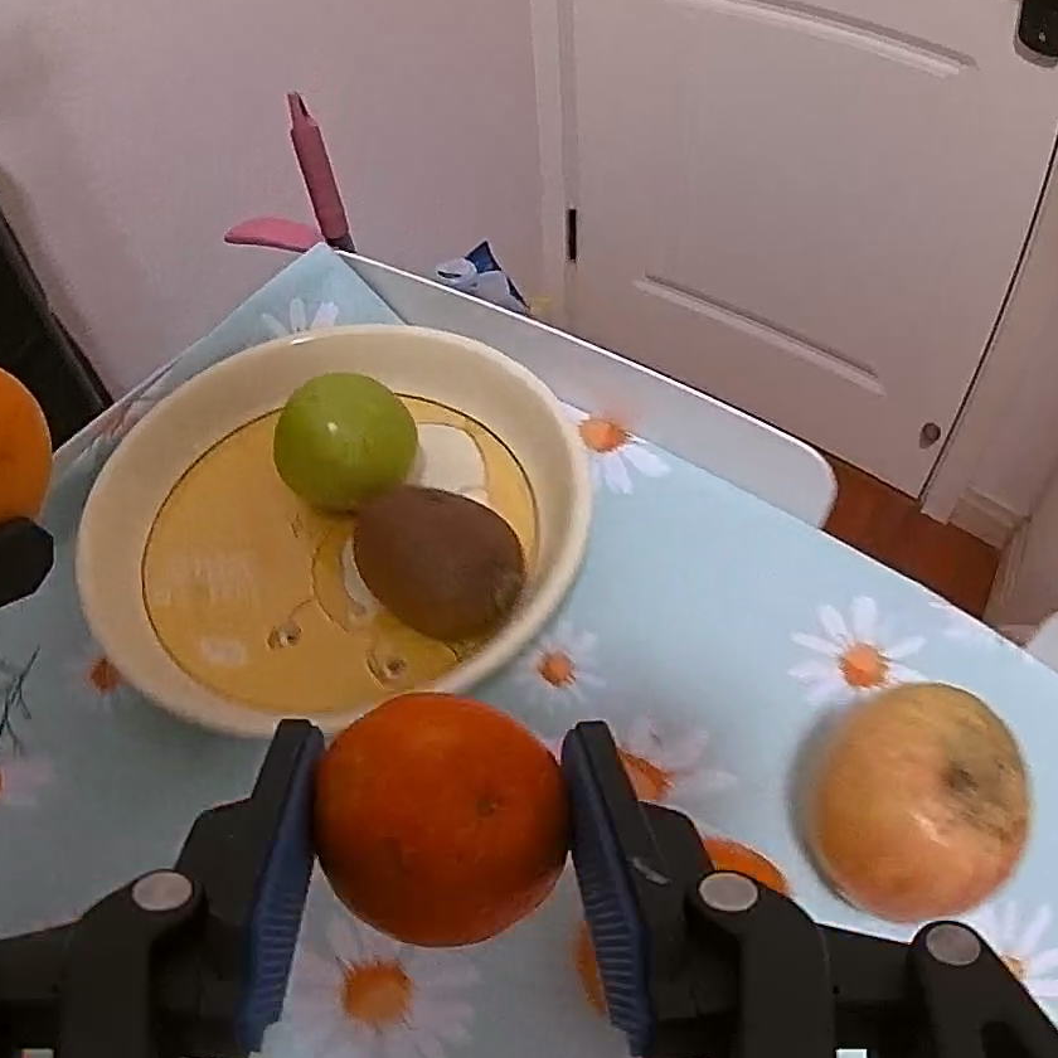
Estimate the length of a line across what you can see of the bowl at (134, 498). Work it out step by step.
True span ≈ 19.6 cm
Edge pixels: (79, 596), (587, 453)
Span in pixels = √((587 - 79)² + (596 - 453)²) = 528 px
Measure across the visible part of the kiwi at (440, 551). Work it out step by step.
True span ≈ 4.8 cm
Edge pixels: (401, 621), (470, 498)
Span in pixels = √((470 - 401)² + (621 - 498)²) = 141 px
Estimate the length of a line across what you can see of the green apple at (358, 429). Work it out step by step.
True span ≈ 5.5 cm
Edge pixels: (279, 476), (404, 403)
Span in pixels = √((404 - 279)² + (476 - 403)²) = 145 px
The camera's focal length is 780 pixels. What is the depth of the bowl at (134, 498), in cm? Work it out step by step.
Distance from the camera = focal length · true span / span in pixels = 780 · 19.6 / 528 = 29.0 cm
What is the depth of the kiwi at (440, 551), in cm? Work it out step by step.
Distance from the camera = focal length · true span / span in pixels = 780 · 4.8 / 141 = 26.6 cm
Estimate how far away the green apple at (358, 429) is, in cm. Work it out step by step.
Distance from the camera = focal length · true span / span in pixels = 780 · 5.5 / 145 = 29.6 cm
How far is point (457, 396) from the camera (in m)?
0.34
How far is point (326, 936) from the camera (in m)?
0.22
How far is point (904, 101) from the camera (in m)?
0.75
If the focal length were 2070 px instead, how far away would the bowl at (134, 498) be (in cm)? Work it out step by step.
Distance from the camera = focal length · true span / span in pixels = 2070 · 19.6 / 528 = 76.8 cm
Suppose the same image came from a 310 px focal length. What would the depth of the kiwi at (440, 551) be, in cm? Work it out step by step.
Distance from the camera = focal length · true span / span in pixels = 310 · 4.8 / 141 = 10.6 cm
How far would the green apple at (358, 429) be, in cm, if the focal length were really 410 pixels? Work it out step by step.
Distance from the camera = focal length · true span / span in pixels = 410 · 5.5 / 145 = 15.6 cm
